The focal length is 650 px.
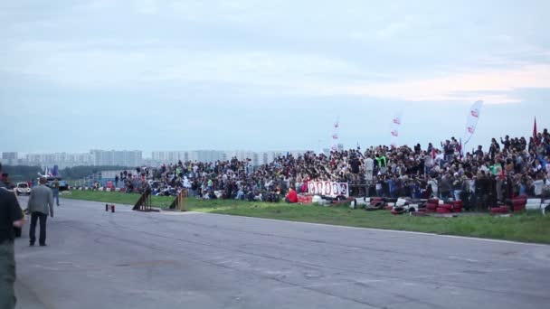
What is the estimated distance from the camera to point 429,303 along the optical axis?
8906 mm

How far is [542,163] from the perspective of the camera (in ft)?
83.3

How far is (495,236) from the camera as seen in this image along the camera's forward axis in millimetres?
17406

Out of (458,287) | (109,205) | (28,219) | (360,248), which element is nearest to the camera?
(458,287)

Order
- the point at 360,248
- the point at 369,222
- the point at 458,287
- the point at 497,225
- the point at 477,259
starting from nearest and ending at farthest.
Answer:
the point at 458,287
the point at 477,259
the point at 360,248
the point at 497,225
the point at 369,222

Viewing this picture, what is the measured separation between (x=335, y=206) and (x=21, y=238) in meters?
16.8

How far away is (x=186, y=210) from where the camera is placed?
3544cm

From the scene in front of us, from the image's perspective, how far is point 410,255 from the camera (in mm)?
14125

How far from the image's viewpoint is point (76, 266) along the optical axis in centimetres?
1350

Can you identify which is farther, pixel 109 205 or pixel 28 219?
pixel 109 205

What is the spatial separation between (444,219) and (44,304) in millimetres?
16732

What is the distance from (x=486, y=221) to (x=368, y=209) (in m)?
8.73

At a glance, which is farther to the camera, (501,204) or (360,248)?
(501,204)

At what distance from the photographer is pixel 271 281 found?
11039 mm

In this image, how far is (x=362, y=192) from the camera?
33031mm

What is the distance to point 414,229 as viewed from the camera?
20109 mm

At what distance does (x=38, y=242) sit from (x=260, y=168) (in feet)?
97.9

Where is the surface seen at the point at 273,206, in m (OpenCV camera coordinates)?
(-0.07, 2.78, 34.62)

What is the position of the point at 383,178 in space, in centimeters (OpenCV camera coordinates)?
(528, 117, 3161)

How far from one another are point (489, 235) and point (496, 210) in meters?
6.35

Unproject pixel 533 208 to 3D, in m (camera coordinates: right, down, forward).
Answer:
(9.01, 1.88, 22.58)

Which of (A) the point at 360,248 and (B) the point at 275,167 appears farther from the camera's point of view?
(B) the point at 275,167

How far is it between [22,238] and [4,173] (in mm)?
2286
